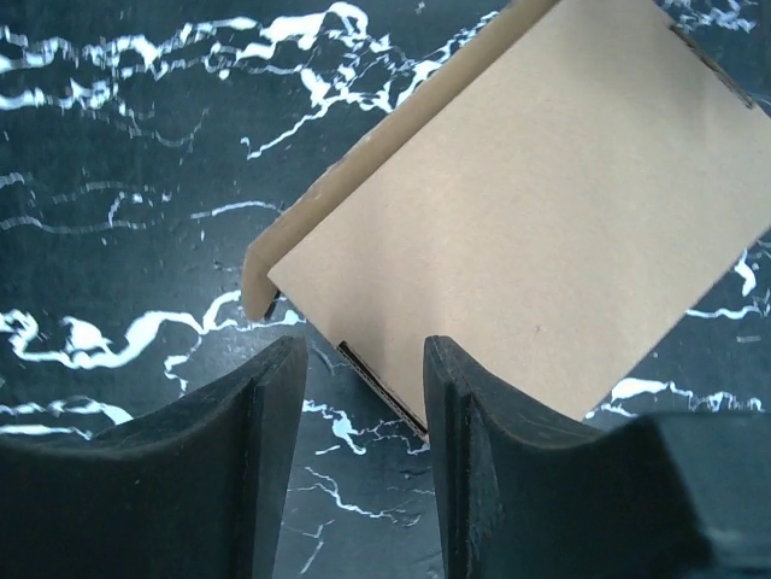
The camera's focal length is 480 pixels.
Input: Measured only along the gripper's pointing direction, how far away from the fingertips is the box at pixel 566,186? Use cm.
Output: 7cm
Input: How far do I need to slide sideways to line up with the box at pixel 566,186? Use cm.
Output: Right 8cm
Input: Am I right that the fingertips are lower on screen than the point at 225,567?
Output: No
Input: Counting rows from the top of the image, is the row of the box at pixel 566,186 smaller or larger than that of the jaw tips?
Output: Smaller
